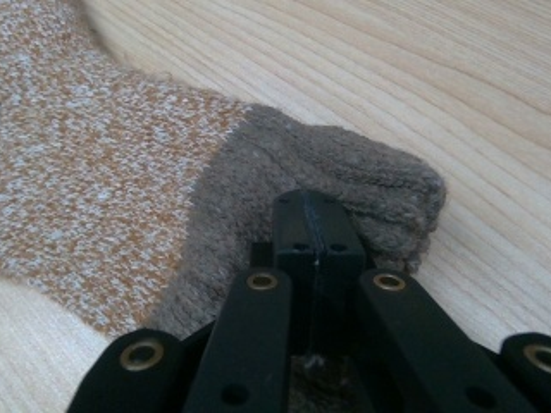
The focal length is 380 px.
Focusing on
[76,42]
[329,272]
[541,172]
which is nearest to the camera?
[329,272]

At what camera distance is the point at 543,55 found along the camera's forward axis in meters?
0.16

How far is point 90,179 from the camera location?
5.12 inches

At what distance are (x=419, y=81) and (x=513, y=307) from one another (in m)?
0.09

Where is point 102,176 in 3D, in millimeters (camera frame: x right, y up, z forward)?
(-61, 11, 130)

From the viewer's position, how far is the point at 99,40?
17.8 cm

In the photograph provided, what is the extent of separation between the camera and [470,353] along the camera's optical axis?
0.05m

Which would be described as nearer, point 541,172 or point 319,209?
point 319,209

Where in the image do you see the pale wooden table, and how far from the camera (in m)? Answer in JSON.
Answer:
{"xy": [505, 104], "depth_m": 0.152}

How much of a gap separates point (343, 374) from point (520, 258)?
81 millimetres

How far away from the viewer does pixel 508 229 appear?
13.1 cm

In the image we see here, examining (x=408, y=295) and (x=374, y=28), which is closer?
(x=408, y=295)

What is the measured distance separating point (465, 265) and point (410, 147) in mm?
48

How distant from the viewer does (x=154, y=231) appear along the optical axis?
0.377 ft

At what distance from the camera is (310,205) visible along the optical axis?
96 mm

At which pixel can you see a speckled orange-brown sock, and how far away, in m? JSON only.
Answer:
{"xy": [74, 181], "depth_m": 0.130}

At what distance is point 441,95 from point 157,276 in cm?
13.1

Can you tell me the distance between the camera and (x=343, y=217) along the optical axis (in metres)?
0.09

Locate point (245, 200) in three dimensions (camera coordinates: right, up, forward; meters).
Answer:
(-0.009, 0.002, 0.111)
